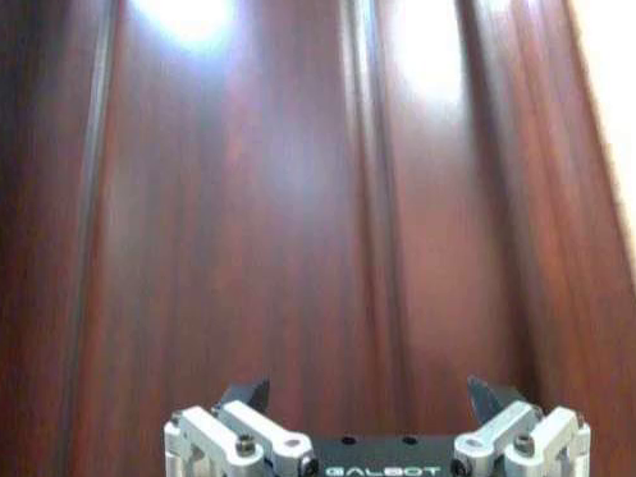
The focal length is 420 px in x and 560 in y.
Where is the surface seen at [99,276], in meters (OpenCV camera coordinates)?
(-0.154, 0.020, 0.303)

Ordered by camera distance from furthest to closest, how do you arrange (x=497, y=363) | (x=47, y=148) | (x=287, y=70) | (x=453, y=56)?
(x=287, y=70) > (x=453, y=56) > (x=497, y=363) > (x=47, y=148)

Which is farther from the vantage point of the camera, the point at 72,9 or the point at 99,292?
the point at 72,9

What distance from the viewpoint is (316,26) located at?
22.70 inches

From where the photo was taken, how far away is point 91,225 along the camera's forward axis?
1.029 feet

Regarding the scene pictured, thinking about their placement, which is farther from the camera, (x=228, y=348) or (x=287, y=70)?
(x=287, y=70)

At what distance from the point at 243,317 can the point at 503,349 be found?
245mm

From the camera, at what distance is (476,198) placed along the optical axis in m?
0.316

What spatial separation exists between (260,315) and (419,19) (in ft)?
1.214

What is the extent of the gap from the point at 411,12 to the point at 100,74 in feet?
1.189

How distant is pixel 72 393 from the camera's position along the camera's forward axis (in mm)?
283

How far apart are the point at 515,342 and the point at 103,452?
340mm

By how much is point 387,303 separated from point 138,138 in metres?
0.213

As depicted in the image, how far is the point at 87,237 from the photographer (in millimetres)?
311

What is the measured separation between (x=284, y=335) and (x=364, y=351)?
0.187 ft

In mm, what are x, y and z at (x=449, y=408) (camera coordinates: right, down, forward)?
(126, 122, 386)

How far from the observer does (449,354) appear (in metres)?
0.397

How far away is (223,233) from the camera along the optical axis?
0.310 m

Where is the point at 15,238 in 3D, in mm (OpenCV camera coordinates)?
(-214, 0, 310)

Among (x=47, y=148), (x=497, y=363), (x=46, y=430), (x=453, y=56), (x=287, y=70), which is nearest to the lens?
(x=46, y=430)

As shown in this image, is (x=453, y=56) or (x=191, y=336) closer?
(x=191, y=336)

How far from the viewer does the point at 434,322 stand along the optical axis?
411mm

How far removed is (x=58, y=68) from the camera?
346 millimetres
